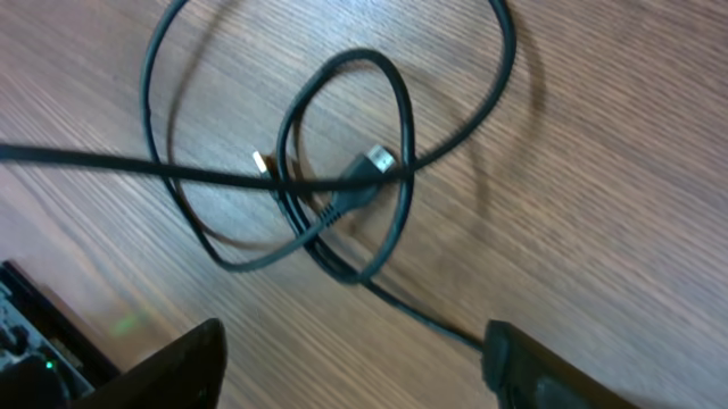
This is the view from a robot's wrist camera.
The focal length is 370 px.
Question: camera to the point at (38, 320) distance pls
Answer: Approx. 37.9cm.

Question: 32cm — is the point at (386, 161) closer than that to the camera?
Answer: Yes.

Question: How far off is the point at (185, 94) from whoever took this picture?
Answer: Approx. 24.7cm.

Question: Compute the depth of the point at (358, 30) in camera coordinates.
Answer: Approx. 19.0cm.

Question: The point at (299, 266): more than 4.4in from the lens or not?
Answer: Yes.

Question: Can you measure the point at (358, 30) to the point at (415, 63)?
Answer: Approx. 3.5cm.

